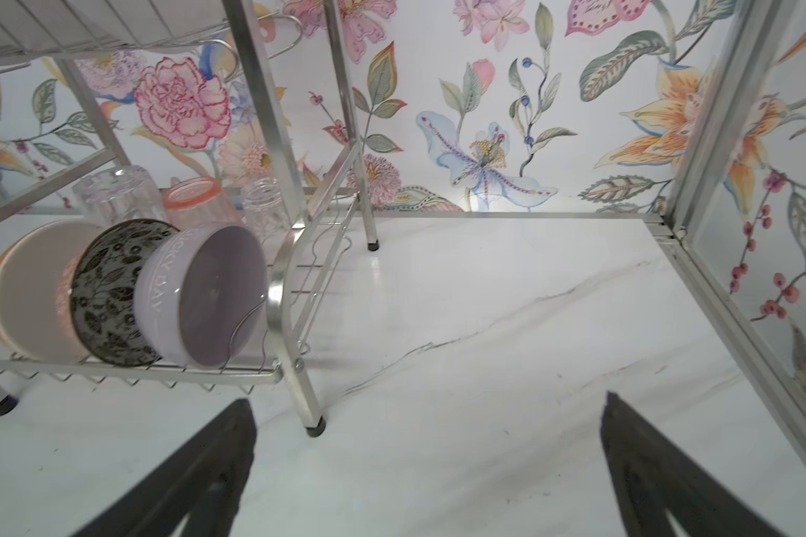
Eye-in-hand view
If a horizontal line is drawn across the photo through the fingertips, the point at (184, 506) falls below it.
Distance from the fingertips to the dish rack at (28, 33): 29.5 cm.
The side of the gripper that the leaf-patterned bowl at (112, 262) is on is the left.
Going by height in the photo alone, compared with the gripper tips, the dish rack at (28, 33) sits higher.
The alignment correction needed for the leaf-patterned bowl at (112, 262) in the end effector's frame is 28.4 cm left and 9.6 cm down.
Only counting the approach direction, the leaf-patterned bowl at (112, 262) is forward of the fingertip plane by 21.5 cm.
